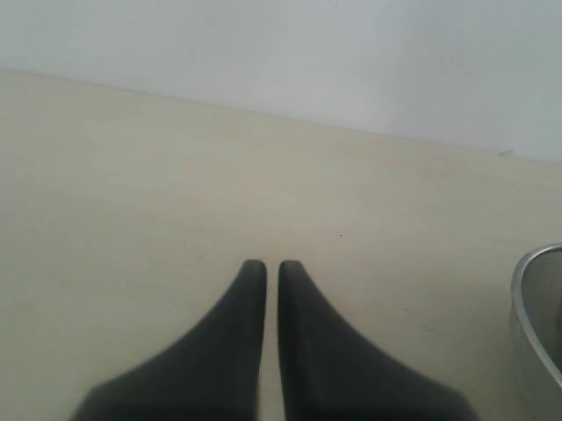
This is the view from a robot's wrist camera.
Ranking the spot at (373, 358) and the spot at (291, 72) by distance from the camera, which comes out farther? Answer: the spot at (291, 72)
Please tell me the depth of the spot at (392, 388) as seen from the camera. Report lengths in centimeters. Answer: 6.6 cm
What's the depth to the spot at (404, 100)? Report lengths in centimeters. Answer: 62.2 cm
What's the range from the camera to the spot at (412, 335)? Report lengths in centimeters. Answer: 34.0 cm
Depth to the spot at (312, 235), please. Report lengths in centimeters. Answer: 42.5 cm
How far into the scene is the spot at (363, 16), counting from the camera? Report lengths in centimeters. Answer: 55.8 cm
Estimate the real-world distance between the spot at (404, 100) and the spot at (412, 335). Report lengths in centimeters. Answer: 38.0 cm
